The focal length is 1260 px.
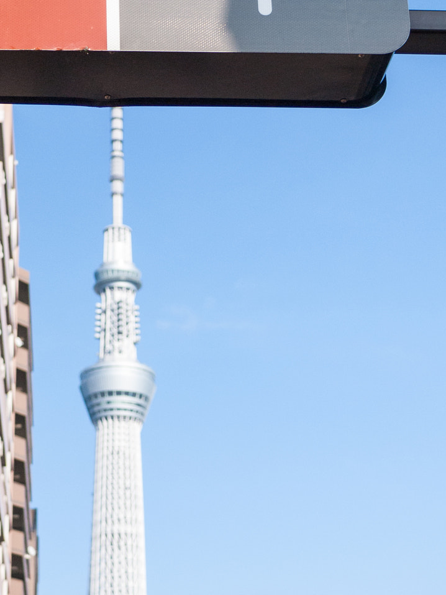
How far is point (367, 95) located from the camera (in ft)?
14.9

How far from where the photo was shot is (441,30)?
442 centimetres

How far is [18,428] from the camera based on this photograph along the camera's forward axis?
62.8m

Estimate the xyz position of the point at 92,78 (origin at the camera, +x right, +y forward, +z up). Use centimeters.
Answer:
(-45, 434, 76)

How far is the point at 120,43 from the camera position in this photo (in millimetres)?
4221

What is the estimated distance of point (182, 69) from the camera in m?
4.34

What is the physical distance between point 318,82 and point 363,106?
211mm

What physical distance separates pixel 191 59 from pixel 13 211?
178ft

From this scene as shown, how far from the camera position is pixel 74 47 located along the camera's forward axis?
4209 millimetres

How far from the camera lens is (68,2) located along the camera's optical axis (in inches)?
169

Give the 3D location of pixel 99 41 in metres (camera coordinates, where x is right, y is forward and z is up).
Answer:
(-0.42, 4.22, 0.86)

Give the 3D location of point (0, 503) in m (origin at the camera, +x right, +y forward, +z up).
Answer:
(-8.57, 47.73, -7.96)

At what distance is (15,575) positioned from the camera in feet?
208

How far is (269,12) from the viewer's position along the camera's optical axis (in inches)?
171
